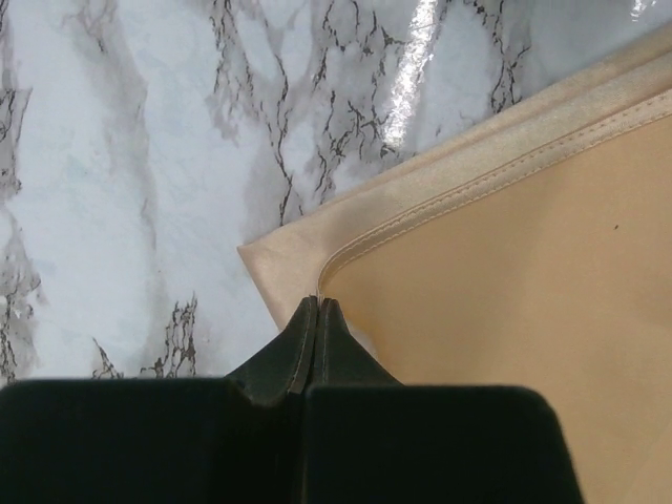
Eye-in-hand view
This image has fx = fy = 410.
Input: Need the farther of the surface at <552, 395> and the surface at <6, 263> from the camera.
Output: The surface at <6, 263>.
Input: does the surface at <216, 35> sit further than 300 mm away from the lens
True or false?
Output: False.
Input: Report the depth value at the surface at <461, 324>.
Output: About 168 mm.
Input: What's the depth of the surface at <321, 144> in this frame?
Output: About 167 mm.
